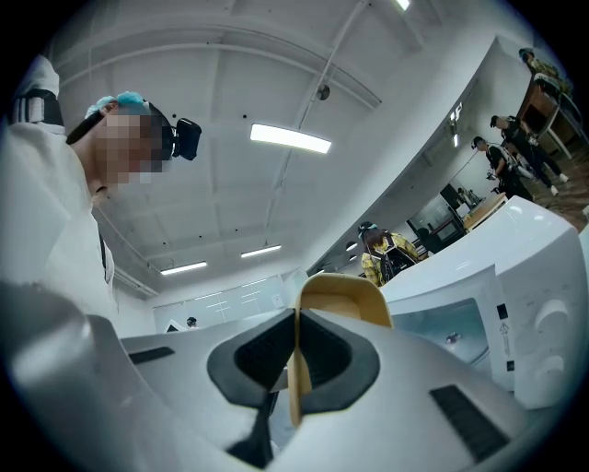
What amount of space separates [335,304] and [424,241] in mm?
2419

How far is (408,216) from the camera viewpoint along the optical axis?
3381 mm

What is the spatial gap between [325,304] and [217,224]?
403.1cm

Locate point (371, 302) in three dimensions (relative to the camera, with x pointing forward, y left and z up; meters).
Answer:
(0.145, -0.088, -0.076)

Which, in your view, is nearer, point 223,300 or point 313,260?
point 223,300

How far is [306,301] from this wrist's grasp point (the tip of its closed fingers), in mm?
42

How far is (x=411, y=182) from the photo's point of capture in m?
3.04

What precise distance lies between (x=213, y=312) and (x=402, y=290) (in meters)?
4.79

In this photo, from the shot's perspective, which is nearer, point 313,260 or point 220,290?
point 220,290

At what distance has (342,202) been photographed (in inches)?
133.92

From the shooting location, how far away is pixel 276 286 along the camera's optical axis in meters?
4.75

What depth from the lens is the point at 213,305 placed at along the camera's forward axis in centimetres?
367.5

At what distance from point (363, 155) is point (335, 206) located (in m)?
1.47

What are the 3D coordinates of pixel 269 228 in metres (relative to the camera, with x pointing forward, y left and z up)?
(4.575, 0.929, 0.346)

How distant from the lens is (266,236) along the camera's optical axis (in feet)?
16.09

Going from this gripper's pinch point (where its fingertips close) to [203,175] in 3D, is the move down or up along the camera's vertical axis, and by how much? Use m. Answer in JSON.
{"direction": "up", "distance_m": 1.281}

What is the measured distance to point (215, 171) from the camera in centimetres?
232.9

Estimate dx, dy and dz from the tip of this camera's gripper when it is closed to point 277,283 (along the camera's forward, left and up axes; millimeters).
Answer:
(4714, 693, -1557)

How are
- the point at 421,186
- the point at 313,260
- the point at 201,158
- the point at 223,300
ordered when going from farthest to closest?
the point at 313,260, the point at 223,300, the point at 421,186, the point at 201,158

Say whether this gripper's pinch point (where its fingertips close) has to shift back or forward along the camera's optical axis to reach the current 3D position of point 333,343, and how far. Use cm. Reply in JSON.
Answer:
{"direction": "back", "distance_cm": 4.0}

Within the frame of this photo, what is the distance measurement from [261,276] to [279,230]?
1.75 meters

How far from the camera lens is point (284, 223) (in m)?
4.71

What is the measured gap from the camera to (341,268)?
560.8 cm

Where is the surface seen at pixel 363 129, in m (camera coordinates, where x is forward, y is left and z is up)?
(2.368, -1.441, 2.346)

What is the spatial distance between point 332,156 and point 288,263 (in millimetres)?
4129

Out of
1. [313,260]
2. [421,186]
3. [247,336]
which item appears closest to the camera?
[247,336]
